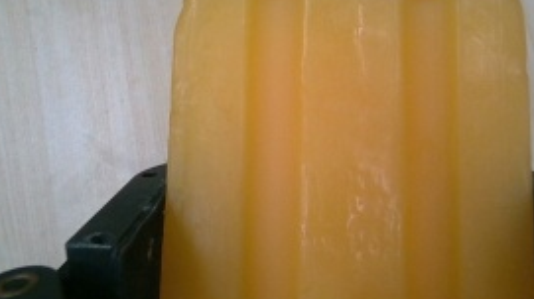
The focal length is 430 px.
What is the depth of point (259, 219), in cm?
7.7
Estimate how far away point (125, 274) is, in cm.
6.5
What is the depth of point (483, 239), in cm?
7.6
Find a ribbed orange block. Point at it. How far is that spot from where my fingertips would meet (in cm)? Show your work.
Where the fingertips would meet: at (330, 180), depth ≈ 11.2 cm
Ribbed orange block: at (349, 193), depth ≈ 7.5 cm
Forward = object depth - fingertip depth = 7.5 - 11.2 = -3.7 cm
Right of the fingertips ≈ 0.0 cm
Down from the fingertips ≈ 0.0 cm
Total distance = sqrt(forward^2 + right^2 + down^2) = sqrt((-3.7)^2 + 0.0^2 + 0.0^2) = 3.7 cm
